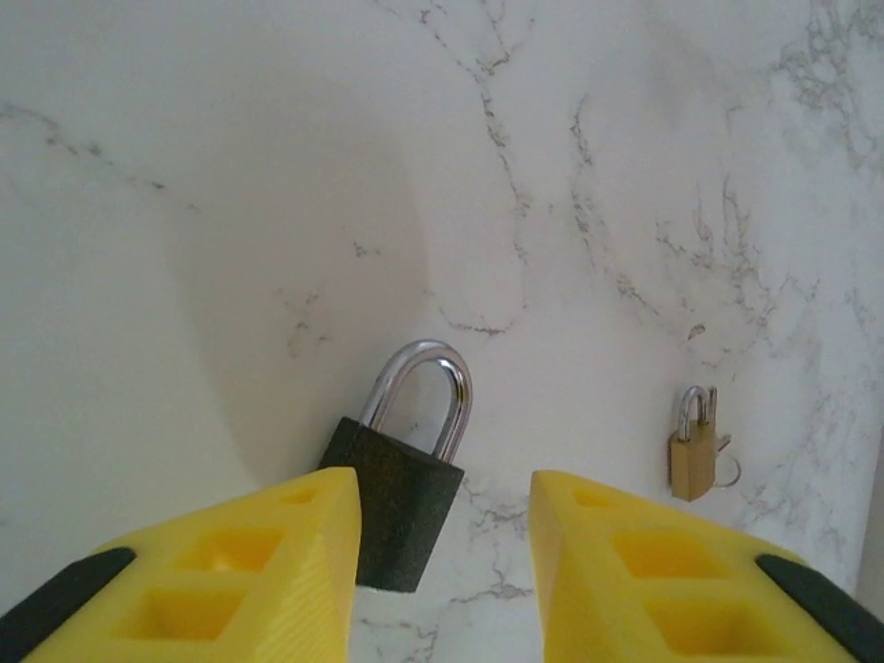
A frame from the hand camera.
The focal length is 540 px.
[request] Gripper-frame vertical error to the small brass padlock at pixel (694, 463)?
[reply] It's 7 cm down.
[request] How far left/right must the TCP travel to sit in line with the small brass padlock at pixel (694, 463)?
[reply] It comes to 10 cm right.
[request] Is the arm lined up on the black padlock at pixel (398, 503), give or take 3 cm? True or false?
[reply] true
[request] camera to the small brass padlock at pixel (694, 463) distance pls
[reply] 21 cm, roughly.
